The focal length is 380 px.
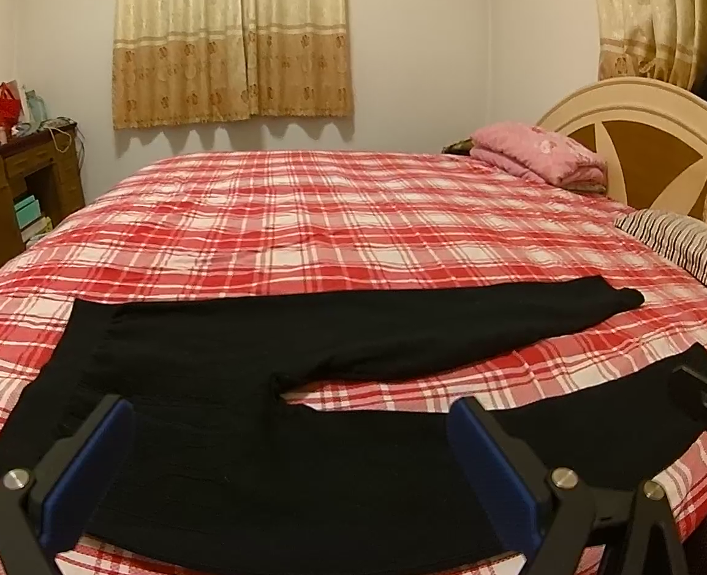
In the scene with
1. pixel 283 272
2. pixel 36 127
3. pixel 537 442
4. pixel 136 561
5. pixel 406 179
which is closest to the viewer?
pixel 136 561

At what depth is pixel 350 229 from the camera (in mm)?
706

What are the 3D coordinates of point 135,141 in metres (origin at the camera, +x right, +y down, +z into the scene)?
(-1.401, -0.989, 2.039)

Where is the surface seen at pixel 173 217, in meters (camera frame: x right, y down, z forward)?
(-0.356, -0.144, 0.681)

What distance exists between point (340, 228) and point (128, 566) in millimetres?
627

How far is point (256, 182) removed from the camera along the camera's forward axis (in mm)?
981

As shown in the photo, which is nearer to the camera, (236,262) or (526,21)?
(236,262)

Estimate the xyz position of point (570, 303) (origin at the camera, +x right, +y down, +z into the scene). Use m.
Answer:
(0.339, 0.022, 0.510)

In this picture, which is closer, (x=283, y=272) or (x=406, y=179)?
(x=283, y=272)

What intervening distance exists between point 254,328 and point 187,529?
0.234 meters

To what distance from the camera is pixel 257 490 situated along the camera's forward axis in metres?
0.238

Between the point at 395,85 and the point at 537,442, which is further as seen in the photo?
the point at 395,85

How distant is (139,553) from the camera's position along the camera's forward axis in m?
0.174

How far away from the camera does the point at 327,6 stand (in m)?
1.837

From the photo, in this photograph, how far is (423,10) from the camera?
6.439 ft

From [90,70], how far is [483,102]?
2.698 meters

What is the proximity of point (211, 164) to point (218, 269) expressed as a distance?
831 millimetres

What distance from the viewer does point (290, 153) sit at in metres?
1.420

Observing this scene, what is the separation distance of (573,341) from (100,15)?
2.883m

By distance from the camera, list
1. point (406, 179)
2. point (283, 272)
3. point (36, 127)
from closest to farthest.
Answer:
point (283, 272) < point (406, 179) < point (36, 127)

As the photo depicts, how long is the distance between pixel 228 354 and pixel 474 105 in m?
2.562

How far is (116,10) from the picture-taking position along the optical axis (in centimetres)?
154.8

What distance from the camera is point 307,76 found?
2.041 m
